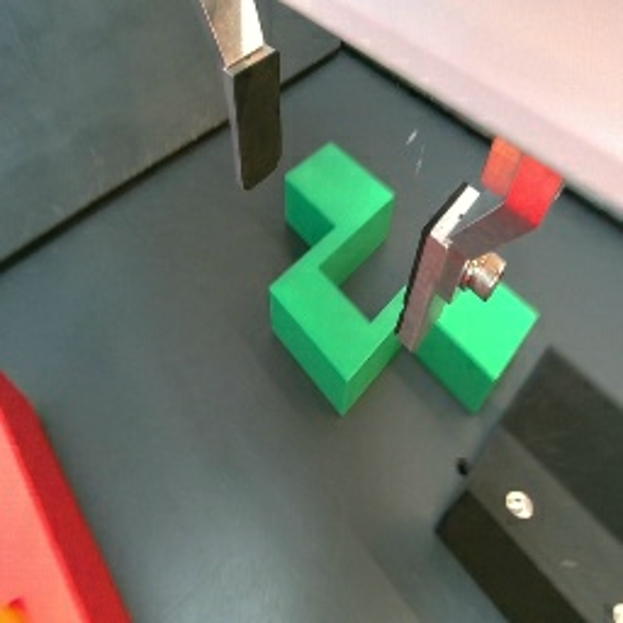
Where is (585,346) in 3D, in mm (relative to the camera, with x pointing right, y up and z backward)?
(175, -15, -234)

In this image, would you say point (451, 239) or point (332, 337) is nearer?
point (451, 239)

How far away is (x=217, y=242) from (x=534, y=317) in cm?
20.1

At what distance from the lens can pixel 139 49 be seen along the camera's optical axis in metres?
0.286

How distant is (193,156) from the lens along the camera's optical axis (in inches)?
12.32

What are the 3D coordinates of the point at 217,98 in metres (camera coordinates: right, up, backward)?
(-0.073, 0.137, -0.321)

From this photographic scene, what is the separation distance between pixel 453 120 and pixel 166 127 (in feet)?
0.820

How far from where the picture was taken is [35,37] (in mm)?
252

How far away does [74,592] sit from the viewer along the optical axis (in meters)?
0.123

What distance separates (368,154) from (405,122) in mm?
51

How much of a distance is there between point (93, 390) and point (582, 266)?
325mm

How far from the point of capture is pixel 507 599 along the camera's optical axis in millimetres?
159

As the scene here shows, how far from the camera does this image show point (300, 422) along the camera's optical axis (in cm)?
20.9

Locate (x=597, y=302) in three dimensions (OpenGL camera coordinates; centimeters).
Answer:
(19.5, 0.6, -25.1)

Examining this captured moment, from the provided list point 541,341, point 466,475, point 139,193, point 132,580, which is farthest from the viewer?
point 139,193

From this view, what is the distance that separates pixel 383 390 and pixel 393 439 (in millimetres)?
22

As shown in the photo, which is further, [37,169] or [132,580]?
[37,169]

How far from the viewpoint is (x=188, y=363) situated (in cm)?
22.4

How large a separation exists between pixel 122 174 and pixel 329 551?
0.802 feet

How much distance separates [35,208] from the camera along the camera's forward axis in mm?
256

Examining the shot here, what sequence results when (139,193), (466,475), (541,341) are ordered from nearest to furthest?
(466,475) < (541,341) < (139,193)

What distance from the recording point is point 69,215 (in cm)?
26.8

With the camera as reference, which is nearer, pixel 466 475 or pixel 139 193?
pixel 466 475
